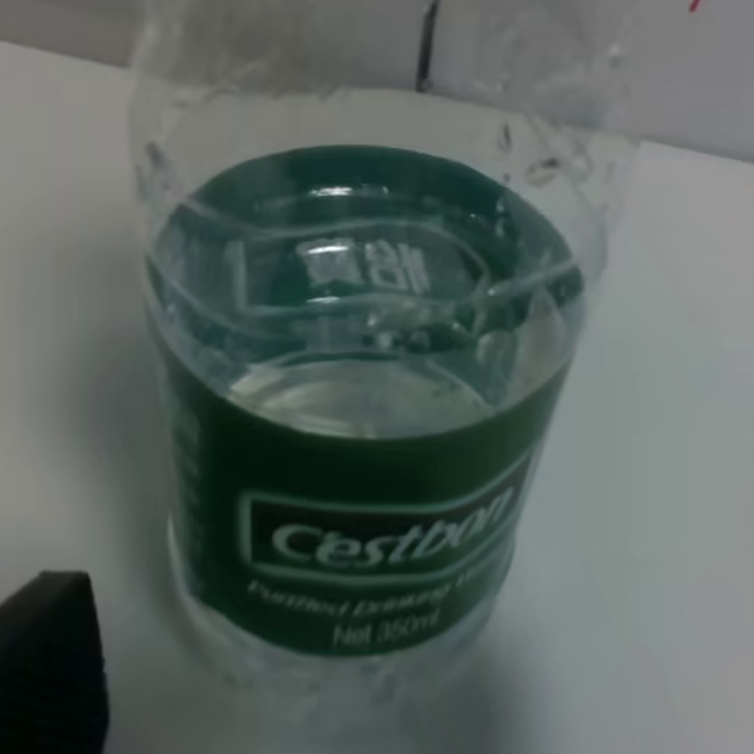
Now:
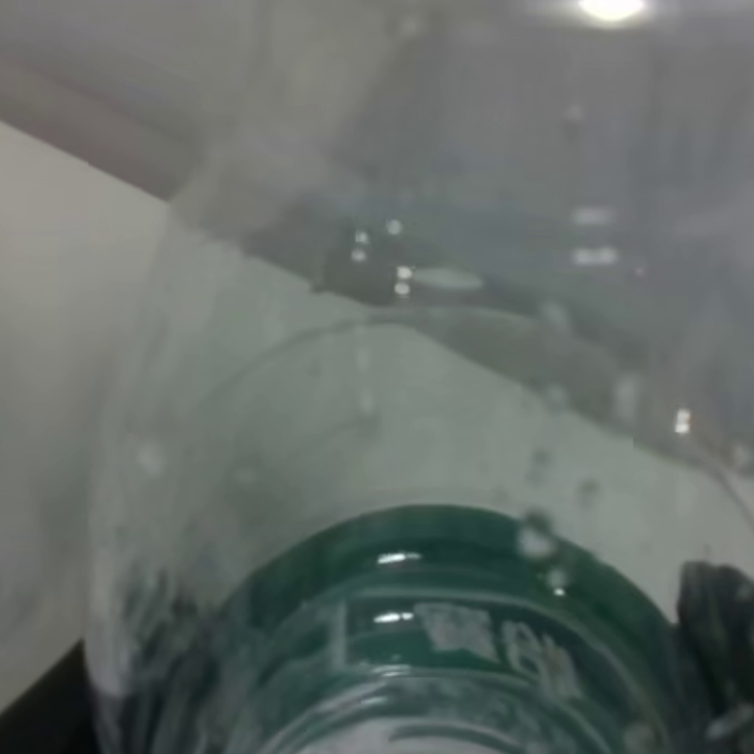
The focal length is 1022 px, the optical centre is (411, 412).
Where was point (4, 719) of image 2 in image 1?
on the gripper
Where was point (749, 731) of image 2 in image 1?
on the gripper
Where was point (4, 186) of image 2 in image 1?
out of view
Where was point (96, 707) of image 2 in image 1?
on the gripper
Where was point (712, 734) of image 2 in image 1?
on the gripper
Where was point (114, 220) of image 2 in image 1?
out of view
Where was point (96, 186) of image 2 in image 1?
out of view
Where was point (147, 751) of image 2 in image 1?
on the gripper
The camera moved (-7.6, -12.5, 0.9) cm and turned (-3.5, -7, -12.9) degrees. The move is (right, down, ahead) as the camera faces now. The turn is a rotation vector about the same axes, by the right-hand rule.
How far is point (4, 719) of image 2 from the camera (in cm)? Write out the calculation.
In image 1: it moves with the camera, so can't triangulate
Estimated depth ≈ 8.9 cm
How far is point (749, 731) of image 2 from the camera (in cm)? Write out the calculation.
In image 1: it moves with the camera, so can't triangulate
Estimated depth ≈ 9.7 cm
